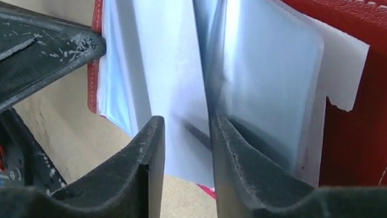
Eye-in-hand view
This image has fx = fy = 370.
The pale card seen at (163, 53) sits 3.0 centimeters from the gripper's fingertips.
